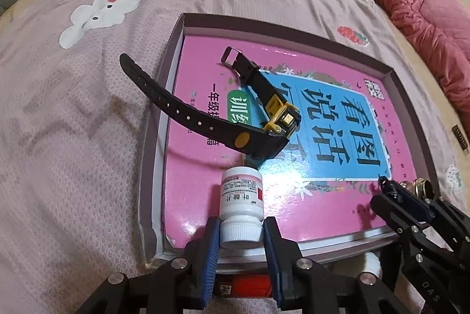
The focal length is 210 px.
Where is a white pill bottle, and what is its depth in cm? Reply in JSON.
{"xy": [241, 200], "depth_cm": 11.8}
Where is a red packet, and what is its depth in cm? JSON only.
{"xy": [245, 286], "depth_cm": 13.6}
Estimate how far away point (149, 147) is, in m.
0.123
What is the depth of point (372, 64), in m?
0.238
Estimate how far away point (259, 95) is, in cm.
17.6
